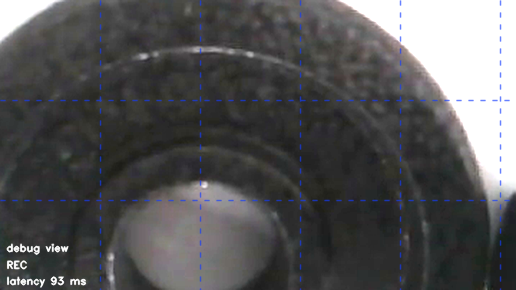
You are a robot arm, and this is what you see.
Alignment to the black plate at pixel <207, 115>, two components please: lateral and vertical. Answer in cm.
0.1 left, 2.9 up
